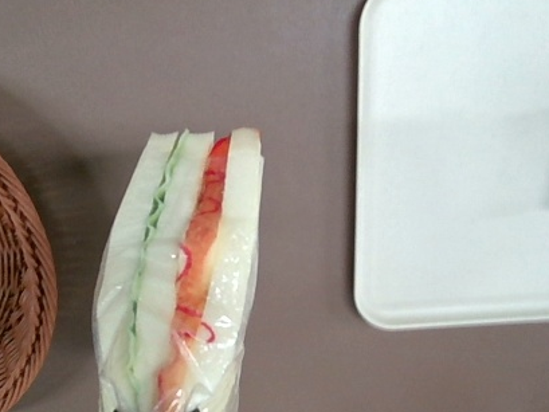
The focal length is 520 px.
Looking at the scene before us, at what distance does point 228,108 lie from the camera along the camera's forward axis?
1.270 feet

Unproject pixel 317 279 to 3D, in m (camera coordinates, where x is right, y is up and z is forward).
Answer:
(0.034, -0.061, 0.428)

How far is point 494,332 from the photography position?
456mm

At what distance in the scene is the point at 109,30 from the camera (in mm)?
365

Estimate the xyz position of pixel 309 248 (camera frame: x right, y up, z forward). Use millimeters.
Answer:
(27, -35, 420)

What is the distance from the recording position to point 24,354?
0.36 m

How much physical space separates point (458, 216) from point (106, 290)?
0.34 m

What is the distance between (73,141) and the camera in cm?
38.0

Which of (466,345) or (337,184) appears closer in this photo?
(337,184)

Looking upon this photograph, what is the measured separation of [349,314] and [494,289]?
0.12m

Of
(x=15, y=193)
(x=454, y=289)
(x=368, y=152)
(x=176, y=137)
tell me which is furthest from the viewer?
(x=454, y=289)

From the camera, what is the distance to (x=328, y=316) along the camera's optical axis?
43.7 centimetres

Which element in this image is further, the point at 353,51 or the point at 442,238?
the point at 442,238

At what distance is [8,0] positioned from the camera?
353 mm

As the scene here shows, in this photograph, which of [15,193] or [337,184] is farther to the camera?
[337,184]

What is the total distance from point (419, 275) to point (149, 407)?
33.8 centimetres

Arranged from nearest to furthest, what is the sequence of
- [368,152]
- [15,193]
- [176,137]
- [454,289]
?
[176,137], [15,193], [368,152], [454,289]

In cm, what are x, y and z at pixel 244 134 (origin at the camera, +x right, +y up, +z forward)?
(-1.1, 2.6, 19.6)

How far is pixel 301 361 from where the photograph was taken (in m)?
0.45

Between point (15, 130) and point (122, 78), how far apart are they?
0.09 metres

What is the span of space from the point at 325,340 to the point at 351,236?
93 mm

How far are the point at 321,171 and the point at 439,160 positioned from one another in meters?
0.09

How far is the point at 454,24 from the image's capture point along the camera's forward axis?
0.39 meters
